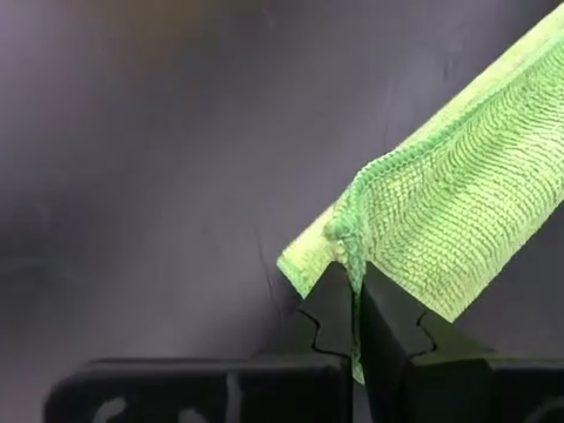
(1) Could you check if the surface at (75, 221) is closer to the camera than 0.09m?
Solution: no
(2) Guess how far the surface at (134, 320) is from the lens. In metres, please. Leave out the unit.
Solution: 0.172
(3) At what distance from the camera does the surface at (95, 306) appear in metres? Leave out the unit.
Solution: 0.174
